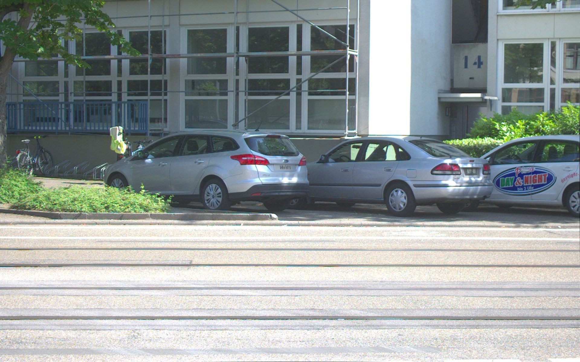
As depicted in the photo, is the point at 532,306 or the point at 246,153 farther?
the point at 246,153

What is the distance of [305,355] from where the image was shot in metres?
7.19

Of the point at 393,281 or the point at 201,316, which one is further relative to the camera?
the point at 393,281

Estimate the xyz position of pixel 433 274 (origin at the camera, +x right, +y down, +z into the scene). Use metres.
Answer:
(1.51, 1.01, 10.76)

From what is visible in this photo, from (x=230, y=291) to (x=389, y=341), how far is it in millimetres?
2300

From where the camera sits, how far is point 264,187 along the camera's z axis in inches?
696

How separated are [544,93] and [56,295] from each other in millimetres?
28832

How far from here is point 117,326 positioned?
25.8 feet

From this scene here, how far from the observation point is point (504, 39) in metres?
31.8

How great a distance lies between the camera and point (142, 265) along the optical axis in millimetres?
11442

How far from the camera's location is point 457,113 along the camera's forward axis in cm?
3301

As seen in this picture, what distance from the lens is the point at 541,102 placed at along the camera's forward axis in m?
31.5

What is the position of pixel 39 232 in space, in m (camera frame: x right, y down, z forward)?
(-3.59, 0.79, 14.96)

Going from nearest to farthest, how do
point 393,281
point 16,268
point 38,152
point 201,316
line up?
point 201,316 < point 393,281 < point 16,268 < point 38,152

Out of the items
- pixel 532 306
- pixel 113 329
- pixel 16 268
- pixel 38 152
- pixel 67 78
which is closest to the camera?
pixel 113 329

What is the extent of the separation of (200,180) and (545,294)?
984 centimetres

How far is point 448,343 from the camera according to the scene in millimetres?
7393

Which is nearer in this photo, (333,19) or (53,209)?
(53,209)

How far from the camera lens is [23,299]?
9037 millimetres

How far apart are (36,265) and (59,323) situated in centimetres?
351

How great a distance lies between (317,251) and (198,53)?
50.3 ft

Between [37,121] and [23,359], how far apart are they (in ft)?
72.7

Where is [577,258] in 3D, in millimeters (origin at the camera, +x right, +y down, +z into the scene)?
(3419, 954, 12233)
